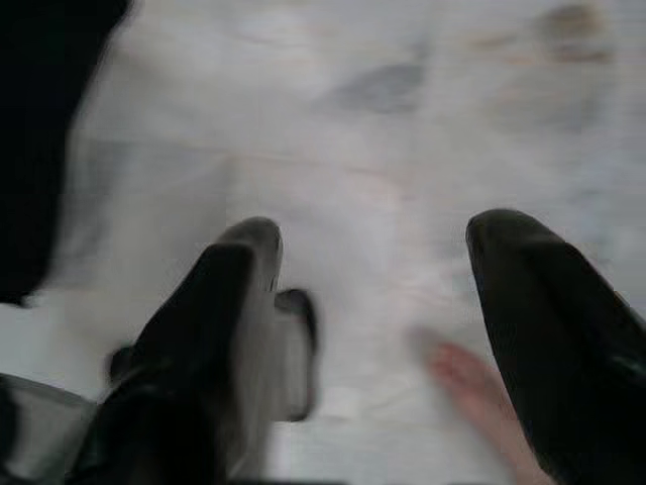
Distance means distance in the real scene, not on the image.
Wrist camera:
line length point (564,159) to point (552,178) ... 4.7 cm
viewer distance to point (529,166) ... 77.9 cm
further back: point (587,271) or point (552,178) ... point (552,178)
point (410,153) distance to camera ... 72.4 cm
